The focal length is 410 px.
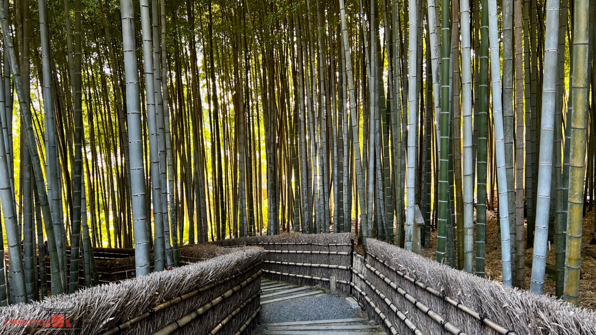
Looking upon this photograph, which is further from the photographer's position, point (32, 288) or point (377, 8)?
point (377, 8)

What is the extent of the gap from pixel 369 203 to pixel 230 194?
399 centimetres

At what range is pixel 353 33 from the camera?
537cm

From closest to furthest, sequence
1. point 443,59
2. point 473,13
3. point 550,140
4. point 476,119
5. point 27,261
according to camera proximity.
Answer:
point 550,140 < point 443,59 < point 27,261 < point 476,119 < point 473,13

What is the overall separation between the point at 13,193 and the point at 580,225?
294cm

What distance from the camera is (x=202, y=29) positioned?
5.69 meters

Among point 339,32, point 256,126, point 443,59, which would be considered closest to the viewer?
point 443,59

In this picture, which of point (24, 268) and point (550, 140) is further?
point (24, 268)

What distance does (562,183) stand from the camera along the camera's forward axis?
8.00 ft

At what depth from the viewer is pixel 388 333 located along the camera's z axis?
251cm

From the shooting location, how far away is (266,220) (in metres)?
9.95

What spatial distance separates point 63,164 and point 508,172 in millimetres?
4756

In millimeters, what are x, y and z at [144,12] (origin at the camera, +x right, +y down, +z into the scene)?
(-774, -781, 2068)

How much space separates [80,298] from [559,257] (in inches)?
97.0

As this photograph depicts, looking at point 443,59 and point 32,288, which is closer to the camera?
point 443,59

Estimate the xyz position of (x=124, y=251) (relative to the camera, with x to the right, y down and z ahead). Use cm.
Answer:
(-230, 111, 545)

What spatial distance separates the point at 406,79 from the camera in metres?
3.97

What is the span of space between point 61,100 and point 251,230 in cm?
346

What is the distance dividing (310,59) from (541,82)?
2532 millimetres

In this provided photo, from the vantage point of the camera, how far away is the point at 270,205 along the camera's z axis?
551 cm

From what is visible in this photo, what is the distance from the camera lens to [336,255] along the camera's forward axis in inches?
149

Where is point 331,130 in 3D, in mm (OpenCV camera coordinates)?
(377, -424, 4664)

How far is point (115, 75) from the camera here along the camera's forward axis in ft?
11.7
